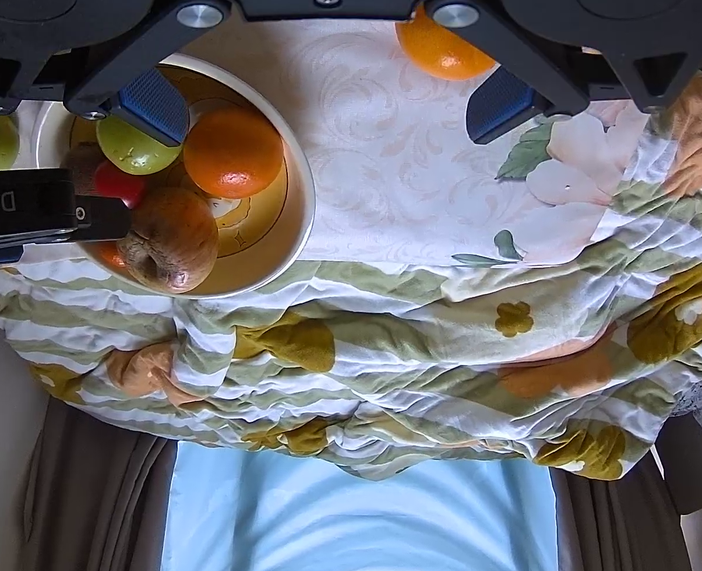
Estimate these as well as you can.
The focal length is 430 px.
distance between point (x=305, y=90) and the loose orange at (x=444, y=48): 90 mm
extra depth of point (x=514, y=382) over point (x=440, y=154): 510 mm
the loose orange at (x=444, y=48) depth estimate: 171 mm
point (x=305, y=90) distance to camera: 229 mm
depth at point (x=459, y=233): 316 mm
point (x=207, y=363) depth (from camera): 697 mm
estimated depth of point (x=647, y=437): 808 mm
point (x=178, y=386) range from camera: 788 mm
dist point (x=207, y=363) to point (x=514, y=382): 557 mm
